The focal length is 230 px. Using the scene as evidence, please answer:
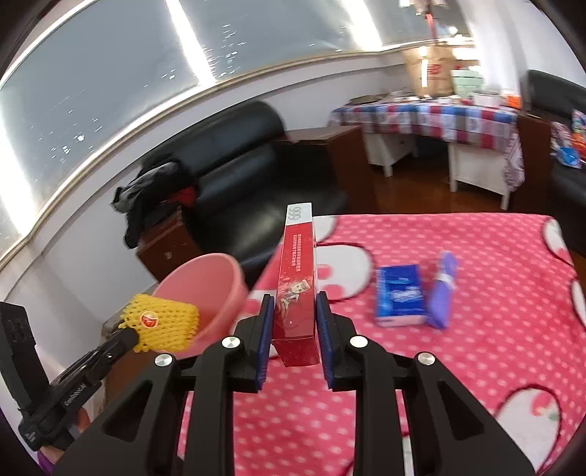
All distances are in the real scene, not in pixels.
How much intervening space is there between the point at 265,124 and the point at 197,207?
569 millimetres

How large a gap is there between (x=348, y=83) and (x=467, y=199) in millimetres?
1257

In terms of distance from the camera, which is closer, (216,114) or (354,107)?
(216,114)

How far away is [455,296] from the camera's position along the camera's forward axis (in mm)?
217

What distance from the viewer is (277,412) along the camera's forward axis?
0.623 ft

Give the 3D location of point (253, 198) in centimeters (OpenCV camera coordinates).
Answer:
(-19.0, -20.3, 104.3)

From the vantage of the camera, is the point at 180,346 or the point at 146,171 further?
the point at 146,171

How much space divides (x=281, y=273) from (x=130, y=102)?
1.387 m

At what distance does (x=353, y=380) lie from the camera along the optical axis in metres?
0.066

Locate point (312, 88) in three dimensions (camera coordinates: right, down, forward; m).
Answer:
(0.136, -1.099, 1.345)

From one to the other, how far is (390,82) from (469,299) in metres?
2.265

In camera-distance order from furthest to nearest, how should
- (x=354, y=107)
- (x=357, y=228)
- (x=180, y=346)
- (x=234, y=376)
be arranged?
(x=354, y=107) → (x=357, y=228) → (x=180, y=346) → (x=234, y=376)

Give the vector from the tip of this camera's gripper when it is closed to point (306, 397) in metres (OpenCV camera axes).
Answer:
(0.011, 0.127, 0.066)

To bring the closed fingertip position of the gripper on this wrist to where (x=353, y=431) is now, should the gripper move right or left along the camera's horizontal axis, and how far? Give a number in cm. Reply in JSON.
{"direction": "right", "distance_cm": 5.5}

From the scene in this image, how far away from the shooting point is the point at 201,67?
0.946 metres

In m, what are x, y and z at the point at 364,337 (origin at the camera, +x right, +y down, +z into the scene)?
(0.028, 0.038, 0.081)

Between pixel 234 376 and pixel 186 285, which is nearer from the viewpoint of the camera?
pixel 234 376

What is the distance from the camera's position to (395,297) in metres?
0.225

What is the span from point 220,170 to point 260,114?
0.384 meters

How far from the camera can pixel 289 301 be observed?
125 mm

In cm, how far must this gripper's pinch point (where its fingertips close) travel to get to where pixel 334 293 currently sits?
17.7

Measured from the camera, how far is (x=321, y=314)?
100mm

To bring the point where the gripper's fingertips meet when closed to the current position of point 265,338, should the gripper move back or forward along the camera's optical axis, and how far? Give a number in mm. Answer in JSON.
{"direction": "back", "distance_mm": 43}

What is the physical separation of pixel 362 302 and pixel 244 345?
218 millimetres

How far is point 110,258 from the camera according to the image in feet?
3.623

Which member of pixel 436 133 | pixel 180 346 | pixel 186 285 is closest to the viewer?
pixel 180 346

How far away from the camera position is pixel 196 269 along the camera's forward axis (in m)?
0.440
